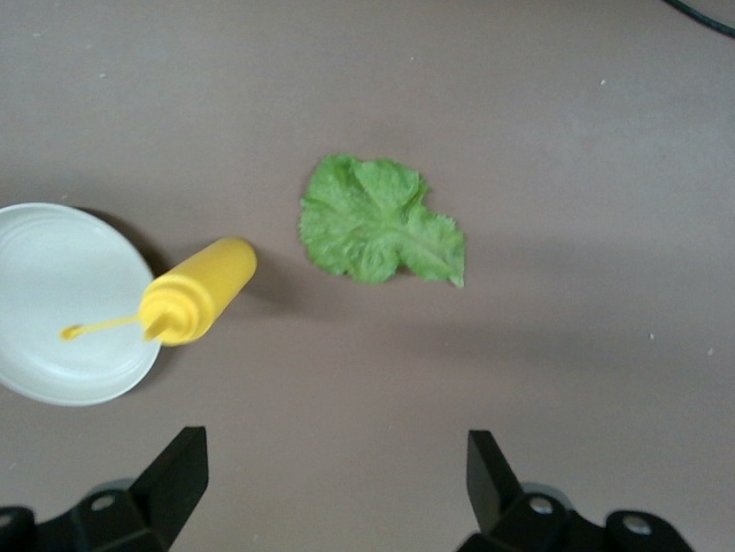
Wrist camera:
The lettuce leaf is located 25.8cm from the end effector's fingertips.
The white plate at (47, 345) is located 41.7cm from the end effector's fingertips.
The yellow squeeze bottle is located 16.8cm from the end effector's fingertips.
